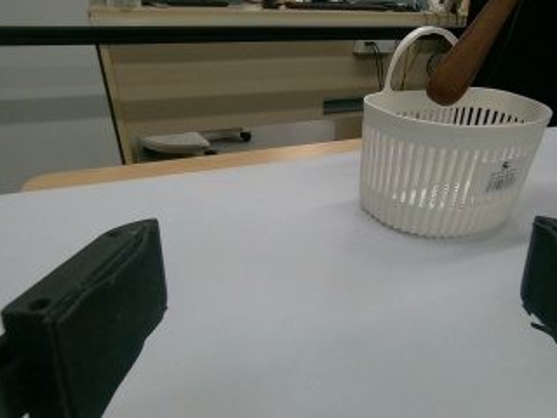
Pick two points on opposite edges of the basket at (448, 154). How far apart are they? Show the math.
True span ≈ 15.0 cm
Opposite edges: (366, 95), (517, 192)
Apparent span = √((517 - 366)² + (192 - 95)²) = 179 px
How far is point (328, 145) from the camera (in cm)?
57.7
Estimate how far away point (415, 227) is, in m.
0.318
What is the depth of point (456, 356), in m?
0.215
